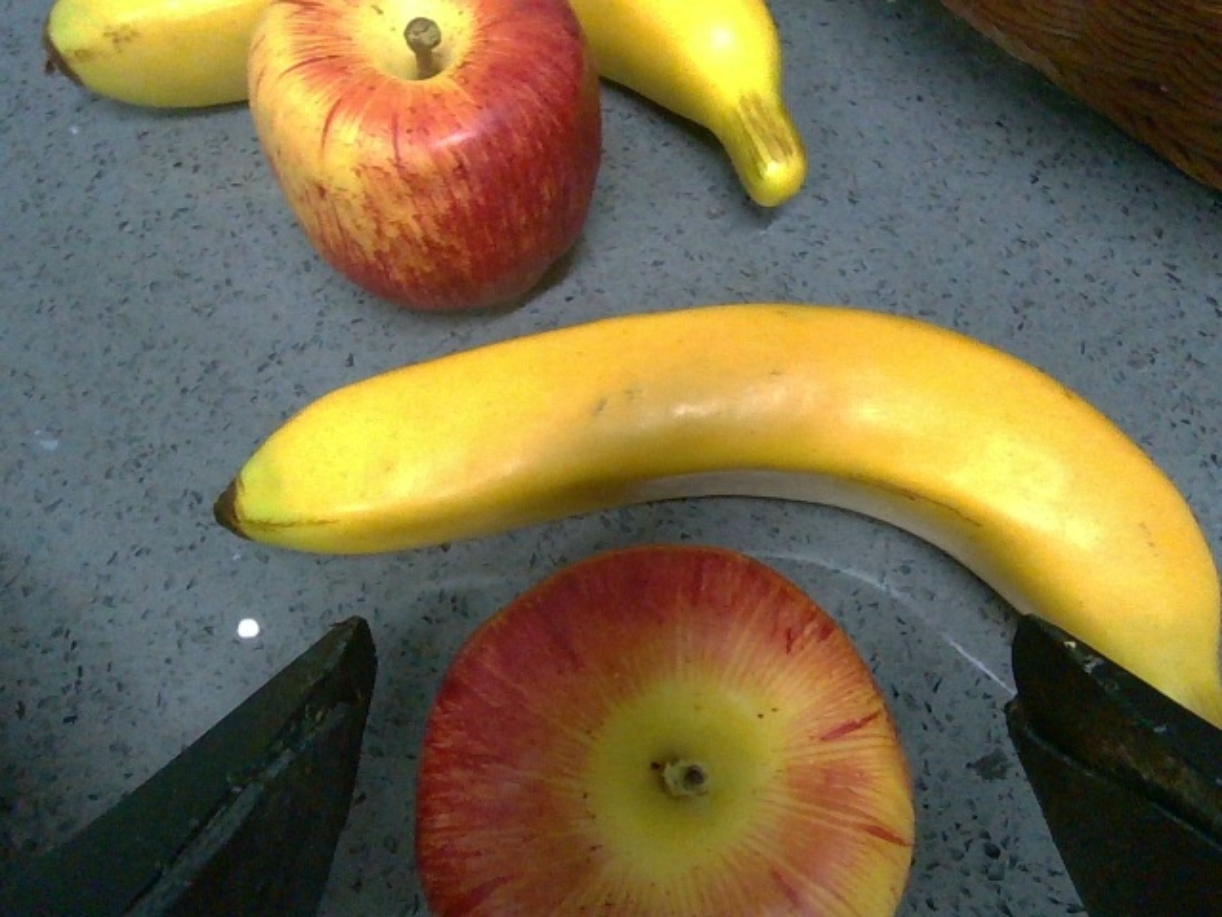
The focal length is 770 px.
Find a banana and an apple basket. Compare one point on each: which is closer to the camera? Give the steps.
Banana: at (892, 419), depth ≈ 13.5 cm
Apple basket: at (1138, 58), depth ≈ 18.7 cm
Compare the depths: 13.5 < 18.7
Answer: banana
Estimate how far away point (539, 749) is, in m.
0.090
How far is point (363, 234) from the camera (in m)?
0.143
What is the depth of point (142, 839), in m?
0.063
